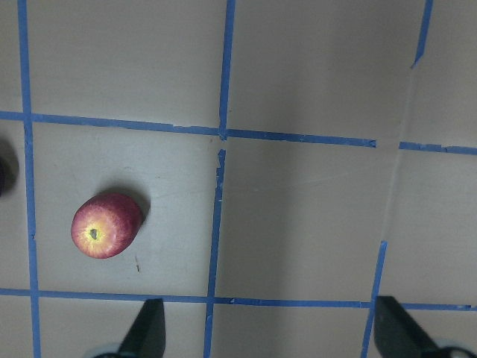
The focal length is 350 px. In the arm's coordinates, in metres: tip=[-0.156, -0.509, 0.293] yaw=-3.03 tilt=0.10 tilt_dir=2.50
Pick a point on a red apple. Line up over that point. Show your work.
Red apple: at (106, 224)
Where the gripper would land: (234, 182)
Offset right in the picture ~ -0.150 m
Offset up in the picture ~ -0.031 m
Picture right, in the arm's axes = (cos(yaw), sin(yaw)) = (cos(-3.03), sin(-3.03)) = (-0.994, -0.111)
Picture up, in the arm's axes = (-sin(yaw), cos(yaw)) = (0.111, -0.994)
Move = offset right * picture right + offset up * picture up = -0.150 * (-0.994, -0.111) + (-0.031) * (0.111, -0.994) = (0.146, 0.047) m
New position = tip + move = (-0.156, -0.509) + (0.146, 0.047) = (-0.010, -0.462) m
Distance to move = sqrt(0.146**2 + 0.047**2) = 0.153 m
Lined up already (within 0.02 m)? 0.153 >= 0.02, so no
